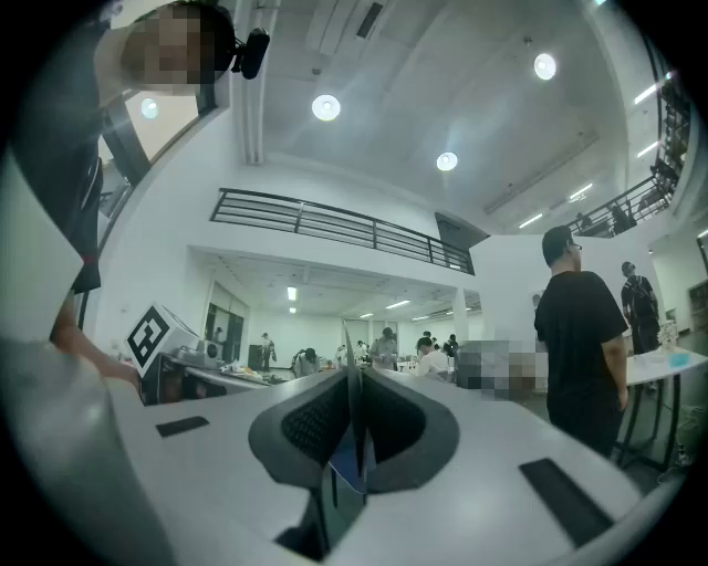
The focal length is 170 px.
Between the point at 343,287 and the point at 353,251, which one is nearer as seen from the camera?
the point at 353,251

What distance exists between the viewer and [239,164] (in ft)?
9.700

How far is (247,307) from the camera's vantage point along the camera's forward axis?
6.411 m

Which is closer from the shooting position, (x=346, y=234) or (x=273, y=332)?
(x=346, y=234)

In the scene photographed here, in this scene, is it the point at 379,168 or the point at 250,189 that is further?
the point at 379,168

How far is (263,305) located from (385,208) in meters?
5.895

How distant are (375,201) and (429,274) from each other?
2.311 meters

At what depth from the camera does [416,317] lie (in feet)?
26.800

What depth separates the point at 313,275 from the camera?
3.812 meters

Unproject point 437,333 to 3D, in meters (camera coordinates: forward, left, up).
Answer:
(8.028, -4.242, -2.509)

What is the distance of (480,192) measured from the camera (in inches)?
206.19

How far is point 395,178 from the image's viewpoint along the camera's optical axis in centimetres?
447.6

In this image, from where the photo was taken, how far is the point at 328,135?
2990 millimetres

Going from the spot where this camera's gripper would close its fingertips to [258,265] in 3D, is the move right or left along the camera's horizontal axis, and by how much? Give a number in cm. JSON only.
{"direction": "left", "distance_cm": 220.2}

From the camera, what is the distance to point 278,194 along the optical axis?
315.3cm

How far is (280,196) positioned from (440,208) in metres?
4.736

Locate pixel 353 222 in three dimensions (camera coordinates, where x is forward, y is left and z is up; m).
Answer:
(3.478, 0.055, 1.351)

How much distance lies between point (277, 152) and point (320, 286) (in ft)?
11.869

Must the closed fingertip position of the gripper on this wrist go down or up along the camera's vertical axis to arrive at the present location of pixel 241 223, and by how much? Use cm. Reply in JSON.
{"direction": "up", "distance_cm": 120.7}

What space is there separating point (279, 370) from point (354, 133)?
8390 mm

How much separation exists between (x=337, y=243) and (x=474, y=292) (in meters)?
4.012

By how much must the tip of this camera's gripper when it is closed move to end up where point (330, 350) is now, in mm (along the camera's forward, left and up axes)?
(7077, 1152, -2913)

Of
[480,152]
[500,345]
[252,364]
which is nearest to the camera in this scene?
[500,345]

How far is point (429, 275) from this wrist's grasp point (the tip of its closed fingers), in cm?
384.5

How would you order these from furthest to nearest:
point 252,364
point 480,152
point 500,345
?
point 252,364 → point 480,152 → point 500,345

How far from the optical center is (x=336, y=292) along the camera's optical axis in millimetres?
4837

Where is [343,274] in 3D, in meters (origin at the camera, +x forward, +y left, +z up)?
(3.724, 0.280, 0.235)
